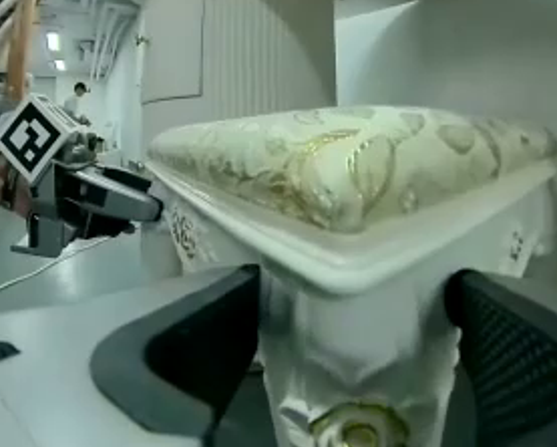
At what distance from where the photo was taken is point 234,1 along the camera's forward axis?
38.9 centimetres

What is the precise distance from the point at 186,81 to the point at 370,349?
46.0 cm

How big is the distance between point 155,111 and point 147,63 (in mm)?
91

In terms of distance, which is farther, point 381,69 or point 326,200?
point 381,69

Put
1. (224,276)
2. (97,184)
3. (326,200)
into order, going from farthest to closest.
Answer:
(97,184), (224,276), (326,200)

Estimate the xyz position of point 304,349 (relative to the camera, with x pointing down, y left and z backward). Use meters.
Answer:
(0.036, -0.006, -0.088)

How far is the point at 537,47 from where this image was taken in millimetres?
359

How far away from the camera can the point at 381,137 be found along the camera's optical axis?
82 millimetres

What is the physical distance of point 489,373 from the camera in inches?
2.75

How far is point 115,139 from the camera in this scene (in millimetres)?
4882

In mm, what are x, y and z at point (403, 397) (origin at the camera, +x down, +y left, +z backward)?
(56, -35, -89)

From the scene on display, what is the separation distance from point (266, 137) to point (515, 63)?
23.59 inches

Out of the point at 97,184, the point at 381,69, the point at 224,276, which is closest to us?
the point at 224,276

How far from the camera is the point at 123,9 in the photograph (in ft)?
11.216

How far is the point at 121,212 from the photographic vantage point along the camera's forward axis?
0.320 m

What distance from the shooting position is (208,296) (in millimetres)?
83

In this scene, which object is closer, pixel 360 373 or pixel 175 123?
pixel 360 373

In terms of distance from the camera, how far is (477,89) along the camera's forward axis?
485 mm

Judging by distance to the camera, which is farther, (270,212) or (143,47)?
(143,47)

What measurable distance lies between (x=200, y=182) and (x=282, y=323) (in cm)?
7.3

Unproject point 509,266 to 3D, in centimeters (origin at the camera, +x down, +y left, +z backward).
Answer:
(2.5, -9.7, -11.1)

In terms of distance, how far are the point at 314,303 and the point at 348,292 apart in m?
0.014

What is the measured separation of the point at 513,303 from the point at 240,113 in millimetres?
434
